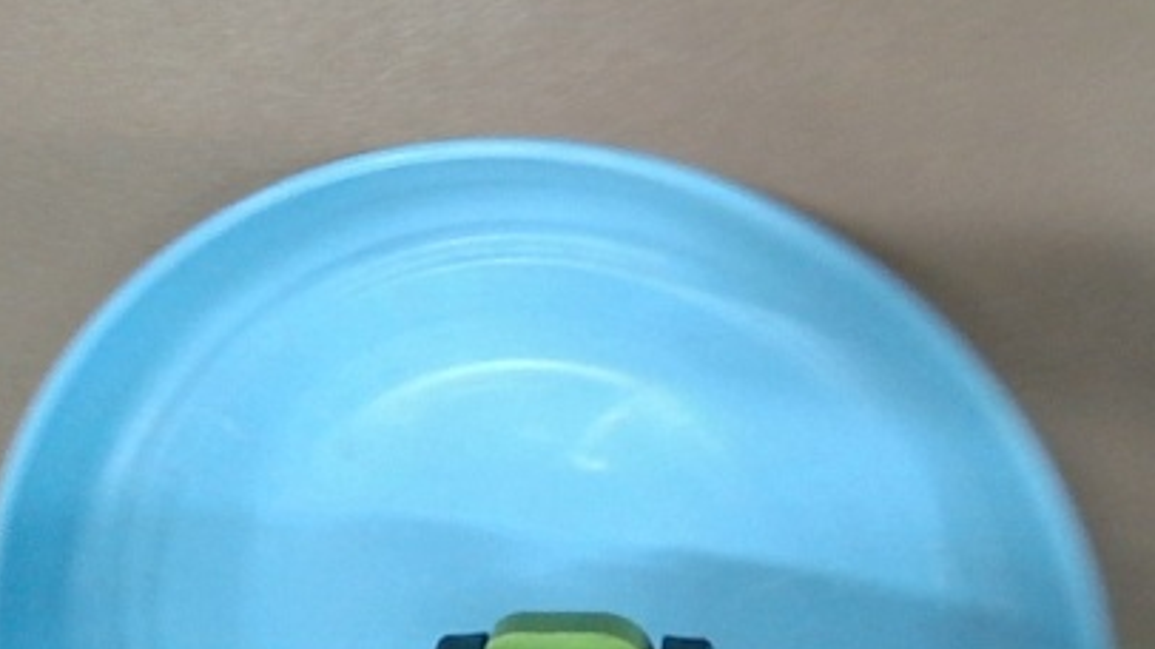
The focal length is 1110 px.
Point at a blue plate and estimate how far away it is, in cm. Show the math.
Pixel: (445, 385)
Endpoints: (2, 481), (1071, 513)
Size in the image = √((1071 − 2)² + (513 − 481)²) = 1069 px
Physical size ≈ 18.2 cm
Depth = focal length × physical size / size in the image = 1110 × 18.2 / 1069 = 18.9 cm
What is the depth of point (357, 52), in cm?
20.4
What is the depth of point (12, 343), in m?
0.22
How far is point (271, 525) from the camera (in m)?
0.21
